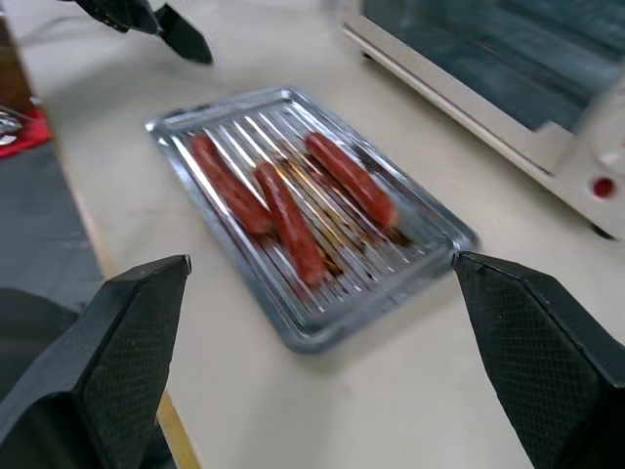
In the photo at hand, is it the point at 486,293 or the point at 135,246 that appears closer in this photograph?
the point at 486,293

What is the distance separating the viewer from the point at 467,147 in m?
0.34

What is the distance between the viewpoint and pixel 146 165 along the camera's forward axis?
30.7 cm

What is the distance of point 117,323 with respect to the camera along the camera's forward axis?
6.5 centimetres

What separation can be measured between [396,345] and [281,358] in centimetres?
6.3

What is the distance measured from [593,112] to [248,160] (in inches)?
8.98

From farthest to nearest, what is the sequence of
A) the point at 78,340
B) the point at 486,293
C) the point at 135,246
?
the point at 135,246 > the point at 486,293 > the point at 78,340

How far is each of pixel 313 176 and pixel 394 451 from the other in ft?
0.61

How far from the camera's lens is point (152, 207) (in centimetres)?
27.8

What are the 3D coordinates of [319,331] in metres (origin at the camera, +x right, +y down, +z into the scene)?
(0.007, 0.052, 0.206)

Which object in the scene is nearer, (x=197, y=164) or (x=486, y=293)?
(x=486, y=293)

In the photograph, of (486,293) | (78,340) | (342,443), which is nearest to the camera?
(78,340)

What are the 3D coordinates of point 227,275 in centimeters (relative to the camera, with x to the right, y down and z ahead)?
(-5.1, 2.6, 24.6)

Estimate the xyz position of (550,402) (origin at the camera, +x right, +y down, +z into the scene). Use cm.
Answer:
(4.2, 2.9, 6.5)

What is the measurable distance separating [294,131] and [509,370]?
27.8 centimetres

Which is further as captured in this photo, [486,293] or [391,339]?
[391,339]

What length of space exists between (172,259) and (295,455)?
0.12 metres

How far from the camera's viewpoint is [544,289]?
0.237 feet

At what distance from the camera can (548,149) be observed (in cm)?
25.5

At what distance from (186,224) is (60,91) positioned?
0.761 ft

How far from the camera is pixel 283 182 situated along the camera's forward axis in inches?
11.19

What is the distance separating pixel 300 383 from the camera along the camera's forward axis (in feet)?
0.65

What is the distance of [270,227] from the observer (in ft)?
0.82
